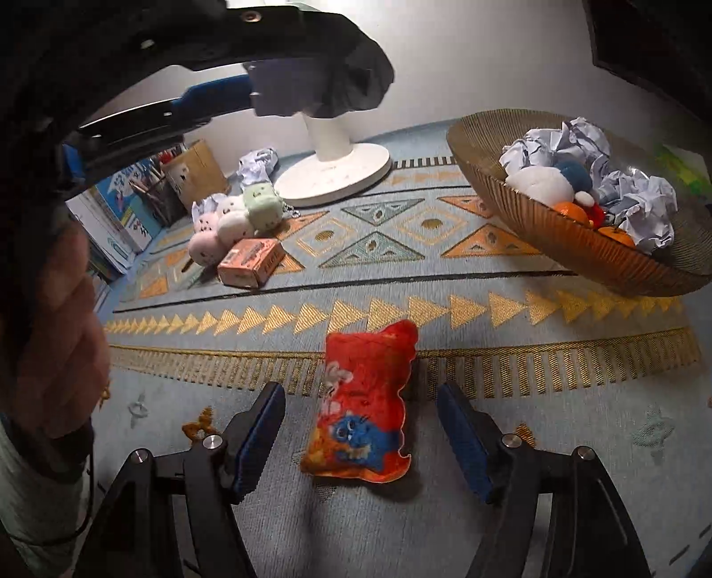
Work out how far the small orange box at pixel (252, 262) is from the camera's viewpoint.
22.2 cm.

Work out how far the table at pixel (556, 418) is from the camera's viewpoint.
10.8 cm.

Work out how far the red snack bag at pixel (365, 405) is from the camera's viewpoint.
11.8 cm.

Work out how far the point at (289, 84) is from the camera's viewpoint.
7.1 cm.

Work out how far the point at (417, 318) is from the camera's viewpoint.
16.9 cm.

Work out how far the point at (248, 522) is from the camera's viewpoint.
11.4 cm.

